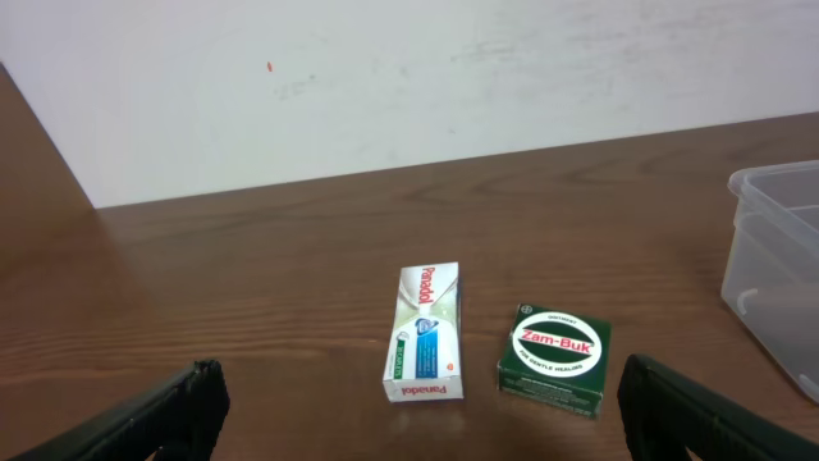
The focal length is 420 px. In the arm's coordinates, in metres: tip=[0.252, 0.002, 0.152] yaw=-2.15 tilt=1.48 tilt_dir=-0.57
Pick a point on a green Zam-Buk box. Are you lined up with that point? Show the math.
Green Zam-Buk box: at (556, 361)
Spot straight below the gripper: below the image
Error right in the image ≈ 0.075 m
Error up in the image ≈ 0.116 m
Image right, in the arm's axes = (cos(yaw), sin(yaw)) = (cos(-2.15), sin(-2.15)) = (-0.547, -0.837)
Image up, in the arm's axes = (-sin(yaw), cos(yaw)) = (0.837, -0.547)
Move = error right × image right + error up × image up = 0.075 × (-0.547, -0.837) + 0.116 × (0.837, -0.547) = (0.056, -0.126) m
Target = tip + move = (0.252, 0.002) + (0.056, -0.126) = (0.308, -0.124) m
Length of the move = √(0.056² + (-0.126)²) = 0.138 m
Lined up (within 0.02 m)? 0.138 ≥ 0.02, so no
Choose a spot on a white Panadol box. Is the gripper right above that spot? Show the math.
White Panadol box: at (425, 334)
Spot straight below the gripper: below the image
Error right in the image ≈ -0.006 m
Error up in the image ≈ 0.145 m
Image right, in the arm's axes = (cos(yaw), sin(yaw)) = (cos(-2.15), sin(-2.15)) = (-0.547, -0.837)
Image up, in the arm's axes = (-sin(yaw), cos(yaw)) = (0.837, -0.547)
Move = error right × image right + error up × image up = -0.006 × (-0.547, -0.837) + 0.145 × (0.837, -0.547) = (0.125, -0.074) m
Target = tip + move = (0.252, 0.002) + (0.125, -0.074) = (0.377, -0.072) m
Length of the move = √(0.125² + (-0.074)²) = 0.145 m
Lined up (within 0.02 m)? 0.145 ≥ 0.02, so no
